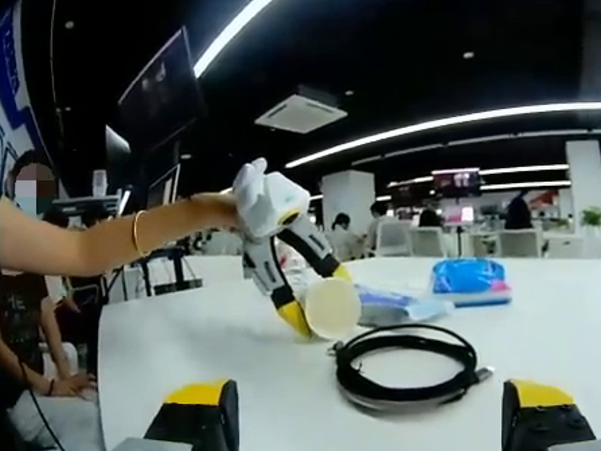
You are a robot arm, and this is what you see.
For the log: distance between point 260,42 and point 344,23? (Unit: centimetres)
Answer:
90.8 cm.
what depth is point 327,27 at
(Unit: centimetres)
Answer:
244.8 cm.
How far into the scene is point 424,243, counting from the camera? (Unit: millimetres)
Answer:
2803 mm.
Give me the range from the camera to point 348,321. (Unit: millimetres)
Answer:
335 mm.
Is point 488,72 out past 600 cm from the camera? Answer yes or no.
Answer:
No.
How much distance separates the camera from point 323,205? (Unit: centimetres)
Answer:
561.1 cm.
